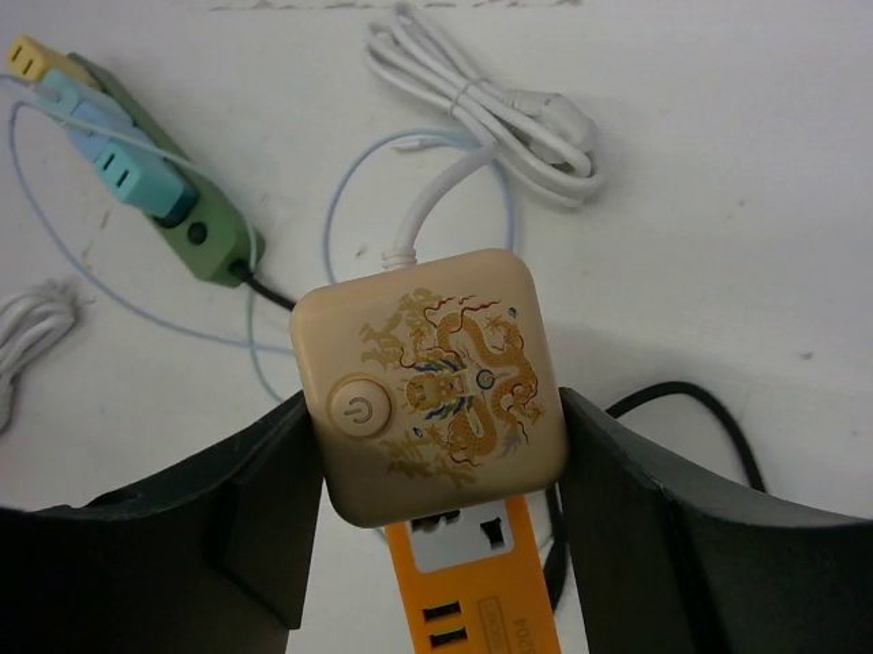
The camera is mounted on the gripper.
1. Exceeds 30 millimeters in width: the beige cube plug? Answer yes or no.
yes
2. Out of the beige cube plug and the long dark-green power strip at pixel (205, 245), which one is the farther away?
The long dark-green power strip is further away.
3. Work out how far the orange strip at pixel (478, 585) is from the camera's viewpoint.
Estimated at 176 millimeters.
